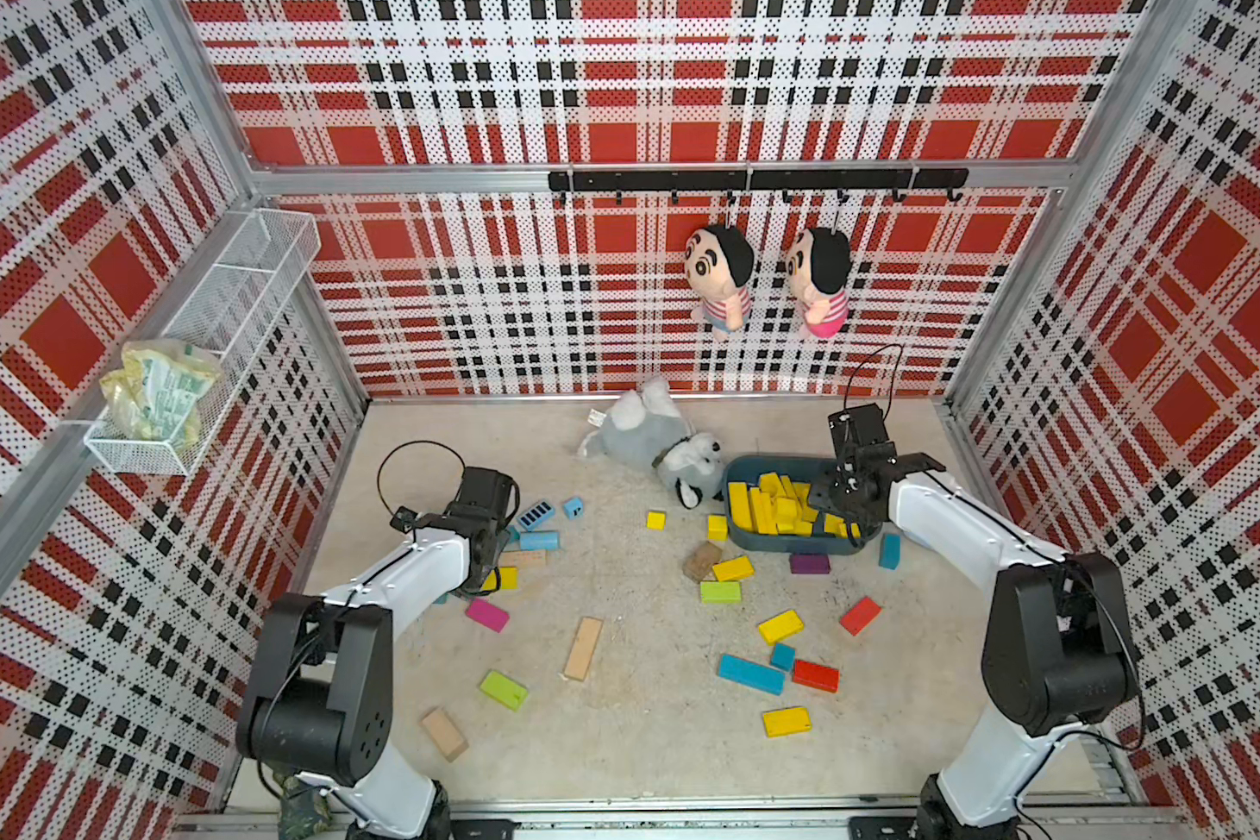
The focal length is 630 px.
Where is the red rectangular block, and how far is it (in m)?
(824, 679), 0.886 m
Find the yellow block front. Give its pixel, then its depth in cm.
(789, 720), 84.6 cm
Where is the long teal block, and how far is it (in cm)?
(741, 670), 89.2 cm
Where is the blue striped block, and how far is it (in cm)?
(538, 511), 105.4 cm
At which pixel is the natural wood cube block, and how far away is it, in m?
(443, 730), 0.825 m
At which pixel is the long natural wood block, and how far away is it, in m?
(578, 666), 0.892 m
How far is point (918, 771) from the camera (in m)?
0.819
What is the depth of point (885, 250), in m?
1.041
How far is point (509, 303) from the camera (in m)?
1.121
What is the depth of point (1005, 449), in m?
1.135
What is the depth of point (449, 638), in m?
0.916
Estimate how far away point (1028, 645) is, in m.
0.482
